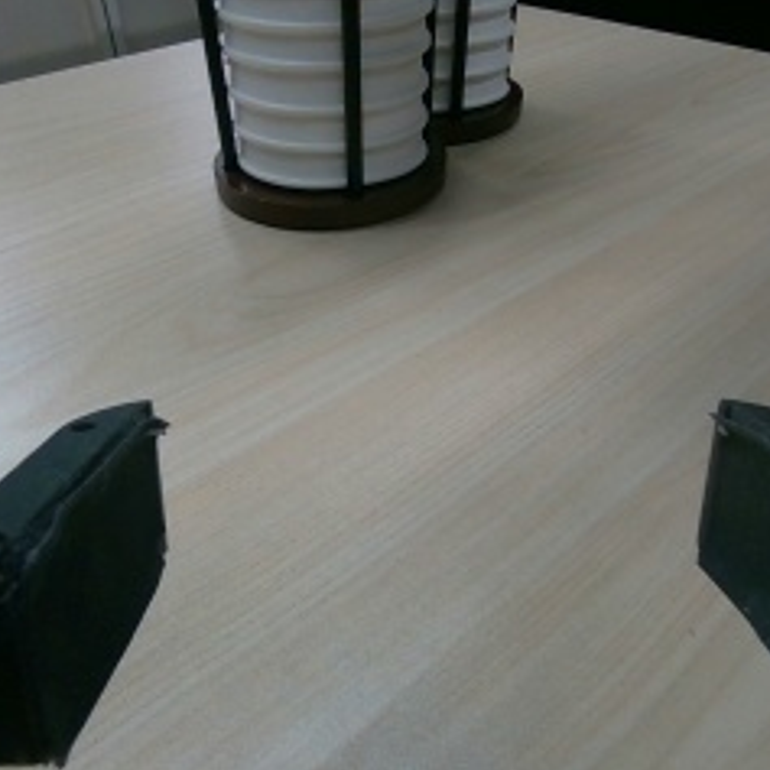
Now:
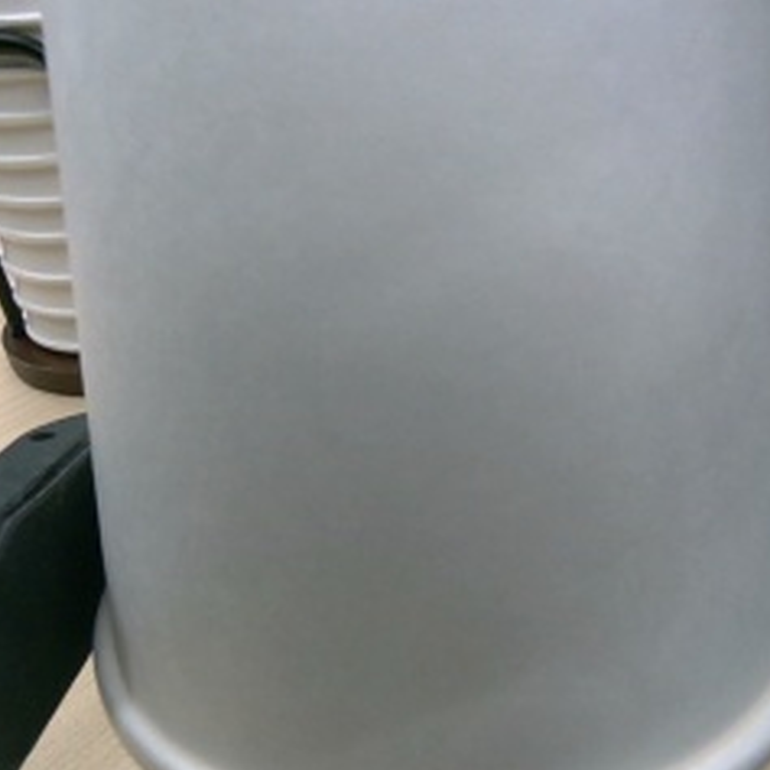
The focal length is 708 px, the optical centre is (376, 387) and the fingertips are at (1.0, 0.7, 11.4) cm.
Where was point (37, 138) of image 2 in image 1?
out of view
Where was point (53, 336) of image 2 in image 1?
[273, 169]
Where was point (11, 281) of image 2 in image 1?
[233, 113]
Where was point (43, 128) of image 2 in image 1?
out of view
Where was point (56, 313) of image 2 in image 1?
[286, 146]
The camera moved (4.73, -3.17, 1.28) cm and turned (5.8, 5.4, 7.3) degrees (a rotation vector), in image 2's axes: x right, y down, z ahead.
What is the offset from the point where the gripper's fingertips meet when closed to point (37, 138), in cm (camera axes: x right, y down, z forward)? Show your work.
Match in image 1: out of view, so can't triangulate
Estimated depth ≈ 23.6 cm
Right of the camera = (x − centre x) × depth ÷ focal length = (37 − 376) × 23.6 ÷ 708 = -11.3 cm
Down from the camera = (y − centre y) × depth ÷ focal length = (138 − 387) × 23.6 ÷ 708 = -8.3 cm
From the fingertips = (right, down, depth) − fingertips = (-11.3, -8.3, 23.6) − (1.0, 0.7, 11.4) = (-12.3, -9.0, 12.2) cm
If I closed now, would that point be between the fingertips? no
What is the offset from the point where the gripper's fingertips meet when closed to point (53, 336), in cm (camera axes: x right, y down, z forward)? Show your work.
Match in image 1: (273, 169)
Lens distortion: small
Corrected for the turn = (273, 169) rotated by (-5.8, -5.4, -7.3) degrees = (185, 261)
Disparity in x = 185 − 53 = 132 px
Pixels from centre = 185 − 376 = -191 px
Depth = (focal length × move right − pixels from centre × move ahead) ÷ disparity = (708 × 4.73 − (-191) × 1.28) ÷ 132 = (3348.84 − (-244.48)) ÷ 132 = 3593.32 ÷ 132 = 27.2 cm
Right of the camera = (x − centre x) × depth ÷ focal length = (53 − 376) × 27.2 ÷ 708 = -12.4 cm
Down from the camera = (y − centre y) × depth ÷ focal length = (336 − 387) × 27.2 ÷ 708 = -2.0 cm
From the fingertips = (right, down, depth) − fingertips = (-12.4, -2.0, 27.2) − (1.0, 0.7, 11.4) = (-13.4, -2.7, 15.8) cm
If I closed now, would that point be between the fingertips? no
